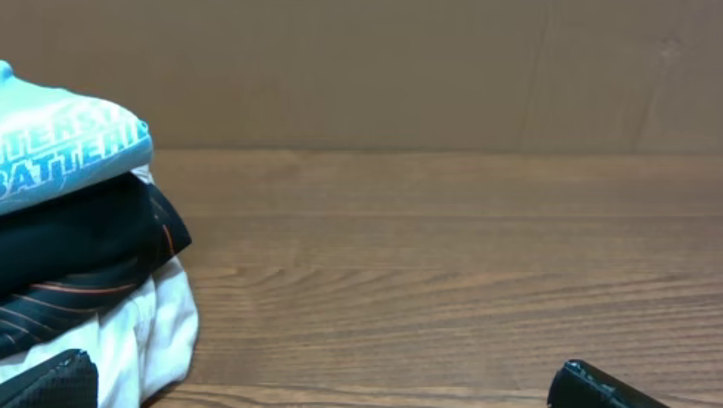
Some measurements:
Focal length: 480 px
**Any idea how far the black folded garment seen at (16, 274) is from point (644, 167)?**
about 64 cm

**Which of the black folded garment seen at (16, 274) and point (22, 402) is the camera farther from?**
the black folded garment seen at (16, 274)

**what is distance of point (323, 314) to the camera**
about 36 cm

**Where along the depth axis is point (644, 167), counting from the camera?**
about 60 cm

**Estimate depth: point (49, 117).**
about 23 cm

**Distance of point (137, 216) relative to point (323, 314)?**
about 15 cm

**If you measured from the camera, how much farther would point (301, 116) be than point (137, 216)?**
about 31 cm

